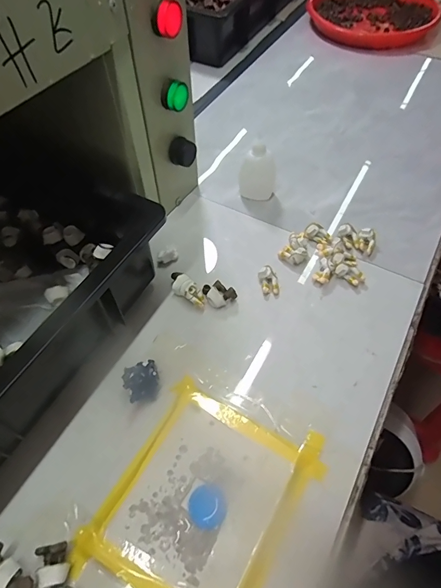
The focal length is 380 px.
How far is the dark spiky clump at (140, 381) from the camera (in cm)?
35.1
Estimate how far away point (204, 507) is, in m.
0.299
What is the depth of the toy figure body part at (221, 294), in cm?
40.3
